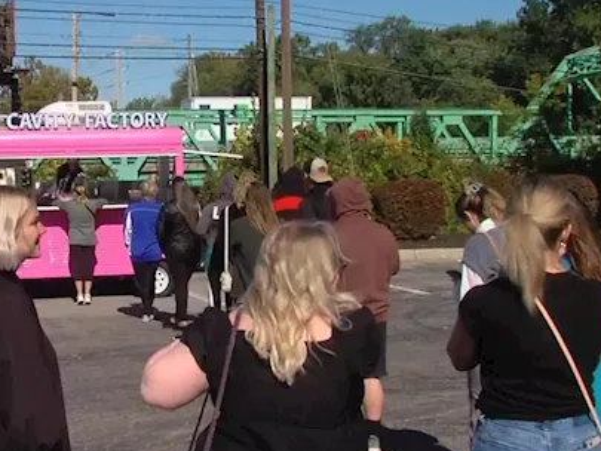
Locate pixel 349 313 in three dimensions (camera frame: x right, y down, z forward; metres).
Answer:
(0.14, 0.24, 3.05)

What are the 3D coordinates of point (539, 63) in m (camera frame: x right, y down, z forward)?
(16.82, -11.46, 78.32)

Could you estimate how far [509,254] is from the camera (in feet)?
11.2

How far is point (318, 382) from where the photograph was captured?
2.94 meters

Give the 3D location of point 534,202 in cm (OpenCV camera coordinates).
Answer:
(73, -7, 347)

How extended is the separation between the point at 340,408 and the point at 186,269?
28.6 feet

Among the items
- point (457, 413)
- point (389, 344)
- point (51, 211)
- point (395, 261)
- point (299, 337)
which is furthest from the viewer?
point (51, 211)

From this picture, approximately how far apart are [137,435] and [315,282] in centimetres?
469

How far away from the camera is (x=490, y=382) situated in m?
3.54

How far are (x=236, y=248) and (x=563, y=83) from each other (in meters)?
28.7

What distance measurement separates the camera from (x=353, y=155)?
85.7 feet

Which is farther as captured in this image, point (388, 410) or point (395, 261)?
point (388, 410)

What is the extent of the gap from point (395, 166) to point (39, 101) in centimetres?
5134

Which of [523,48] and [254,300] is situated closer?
[254,300]

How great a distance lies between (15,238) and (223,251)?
6329mm

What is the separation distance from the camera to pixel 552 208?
136 inches

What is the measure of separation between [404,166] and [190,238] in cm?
1482

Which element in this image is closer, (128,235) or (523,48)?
(128,235)

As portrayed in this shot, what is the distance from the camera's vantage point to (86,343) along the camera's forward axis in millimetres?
11308

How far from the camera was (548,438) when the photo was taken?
11.3 feet

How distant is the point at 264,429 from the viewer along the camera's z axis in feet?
9.61

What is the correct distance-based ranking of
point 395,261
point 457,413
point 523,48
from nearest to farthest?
point 395,261
point 457,413
point 523,48

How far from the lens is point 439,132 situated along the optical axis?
33636 millimetres
